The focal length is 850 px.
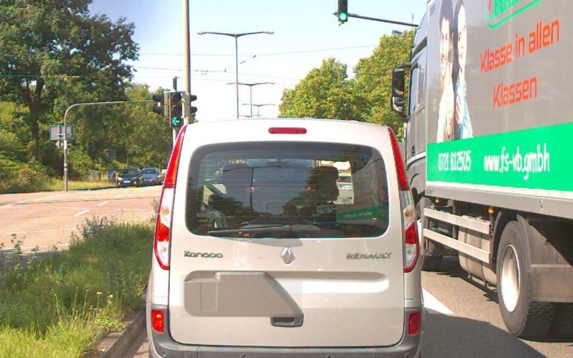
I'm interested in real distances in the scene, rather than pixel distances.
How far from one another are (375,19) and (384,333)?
65.0 ft

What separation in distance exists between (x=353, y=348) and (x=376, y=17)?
19.8 metres

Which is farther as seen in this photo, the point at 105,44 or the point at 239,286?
the point at 105,44

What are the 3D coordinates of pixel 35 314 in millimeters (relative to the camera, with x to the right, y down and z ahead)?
(-1970, 1018, 6637)

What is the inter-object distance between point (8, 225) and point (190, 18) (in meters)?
7.37

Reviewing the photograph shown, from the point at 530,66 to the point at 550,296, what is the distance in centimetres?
184

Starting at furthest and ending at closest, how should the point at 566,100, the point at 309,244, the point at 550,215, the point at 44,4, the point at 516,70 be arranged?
the point at 44,4, the point at 516,70, the point at 550,215, the point at 566,100, the point at 309,244

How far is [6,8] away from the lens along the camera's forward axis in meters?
72.8

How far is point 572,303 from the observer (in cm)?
727

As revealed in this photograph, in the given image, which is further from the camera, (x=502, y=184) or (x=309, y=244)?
(x=502, y=184)

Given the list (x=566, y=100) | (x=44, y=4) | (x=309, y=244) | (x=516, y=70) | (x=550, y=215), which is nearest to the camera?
(x=309, y=244)

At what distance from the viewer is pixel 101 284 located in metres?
8.87

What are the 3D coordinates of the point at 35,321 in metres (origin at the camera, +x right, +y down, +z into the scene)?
(-1.96, 1.06, 6.59)

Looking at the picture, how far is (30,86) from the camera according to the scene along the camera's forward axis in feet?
233

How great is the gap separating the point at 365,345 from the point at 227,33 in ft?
181

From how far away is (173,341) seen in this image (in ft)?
16.1

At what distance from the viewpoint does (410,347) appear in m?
5.05

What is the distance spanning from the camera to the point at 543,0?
715 cm

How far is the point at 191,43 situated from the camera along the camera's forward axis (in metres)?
23.4

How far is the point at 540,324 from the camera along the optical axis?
7.37 m

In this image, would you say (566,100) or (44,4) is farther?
(44,4)

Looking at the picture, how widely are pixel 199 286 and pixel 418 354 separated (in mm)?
1333

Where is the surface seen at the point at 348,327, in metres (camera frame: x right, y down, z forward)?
(0.37, 0.83, 5.02)
